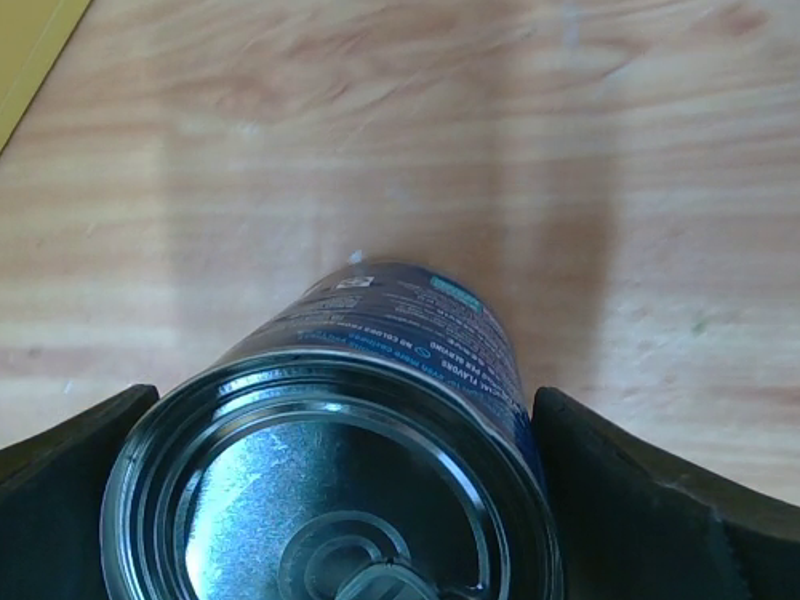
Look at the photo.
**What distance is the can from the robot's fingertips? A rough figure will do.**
about 4 cm

